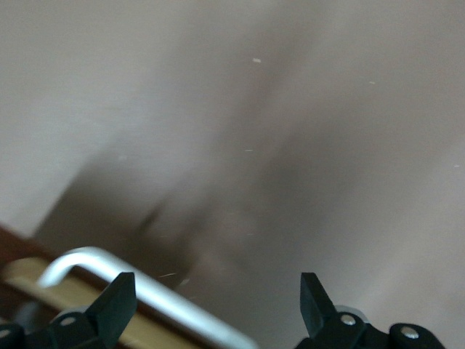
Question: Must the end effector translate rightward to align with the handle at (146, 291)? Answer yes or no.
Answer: no

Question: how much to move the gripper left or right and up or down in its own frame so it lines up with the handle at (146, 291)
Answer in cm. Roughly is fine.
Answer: In the gripper's own frame, pointing the fingers straight at the handle at (146, 291) calls for a shift of 7 cm left and 5 cm down.

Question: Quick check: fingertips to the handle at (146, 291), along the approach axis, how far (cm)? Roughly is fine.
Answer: Along the gripper's pointing direction, the handle at (146, 291) lies ahead of the fingertips by 9 cm.

